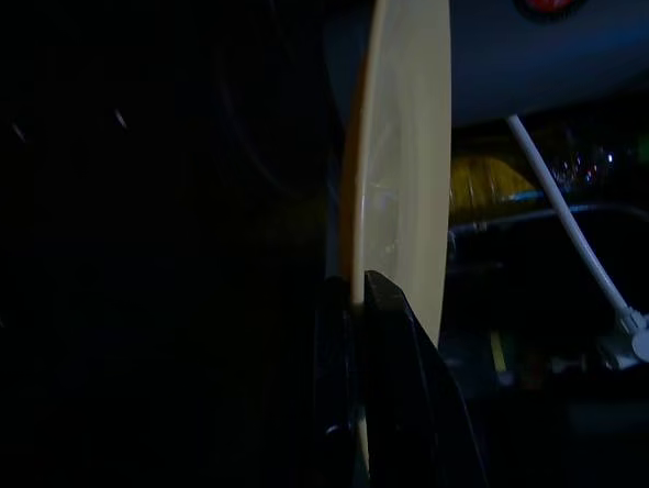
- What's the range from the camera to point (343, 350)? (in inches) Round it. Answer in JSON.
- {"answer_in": 3}
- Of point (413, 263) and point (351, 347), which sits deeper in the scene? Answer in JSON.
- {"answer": "point (413, 263)"}
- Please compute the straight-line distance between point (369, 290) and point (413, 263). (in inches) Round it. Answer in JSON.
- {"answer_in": 6}
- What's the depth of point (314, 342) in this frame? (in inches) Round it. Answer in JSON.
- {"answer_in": 3}
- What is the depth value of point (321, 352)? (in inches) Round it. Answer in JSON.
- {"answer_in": 3}
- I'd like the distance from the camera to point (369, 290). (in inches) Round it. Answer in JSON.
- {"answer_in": 3}
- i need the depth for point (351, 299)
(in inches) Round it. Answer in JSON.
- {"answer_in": 4}
